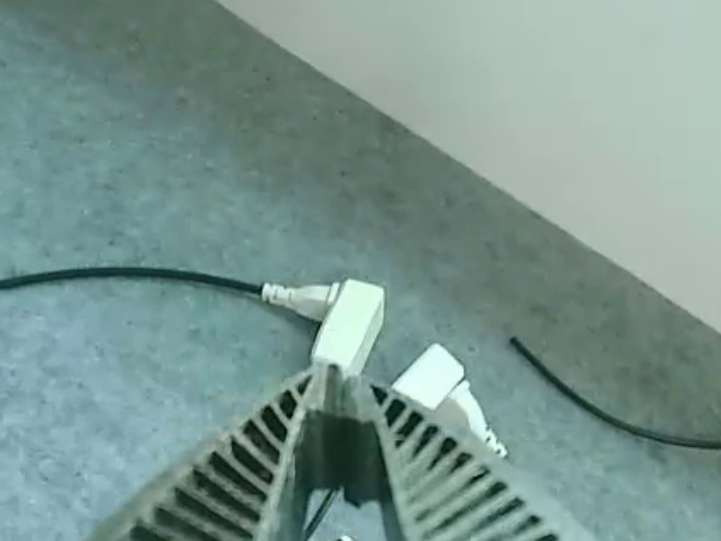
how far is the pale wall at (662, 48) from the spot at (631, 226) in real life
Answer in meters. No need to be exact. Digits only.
0.11
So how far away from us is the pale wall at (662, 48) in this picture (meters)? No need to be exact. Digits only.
0.36
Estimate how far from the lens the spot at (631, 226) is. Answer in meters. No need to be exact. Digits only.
0.43
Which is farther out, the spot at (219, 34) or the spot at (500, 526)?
spot at (219, 34)
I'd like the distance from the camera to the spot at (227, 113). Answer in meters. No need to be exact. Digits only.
0.46
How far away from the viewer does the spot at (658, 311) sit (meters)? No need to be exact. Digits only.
0.44
